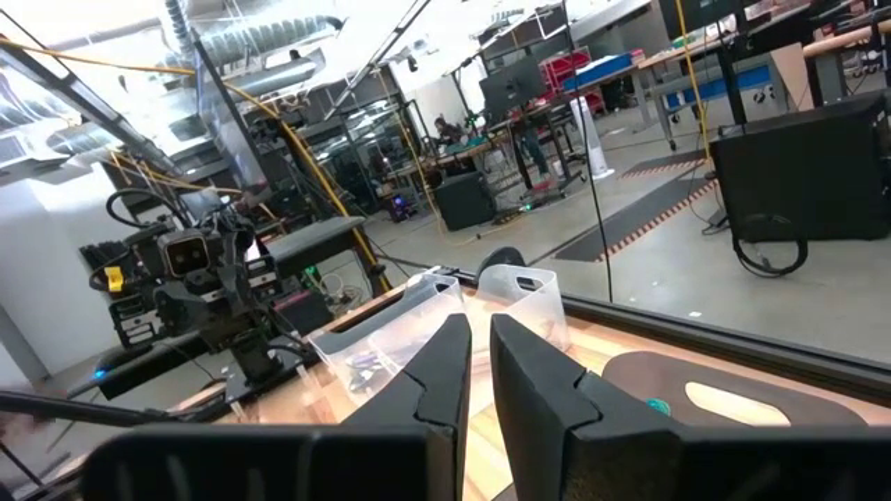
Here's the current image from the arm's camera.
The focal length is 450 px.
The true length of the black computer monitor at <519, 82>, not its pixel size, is 566 millimetres.
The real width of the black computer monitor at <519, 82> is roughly 364 millimetres.
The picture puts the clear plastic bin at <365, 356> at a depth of 580 millimetres.
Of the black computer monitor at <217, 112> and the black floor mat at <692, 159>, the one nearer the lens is the black computer monitor.
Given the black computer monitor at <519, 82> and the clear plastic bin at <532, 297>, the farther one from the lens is the black computer monitor.
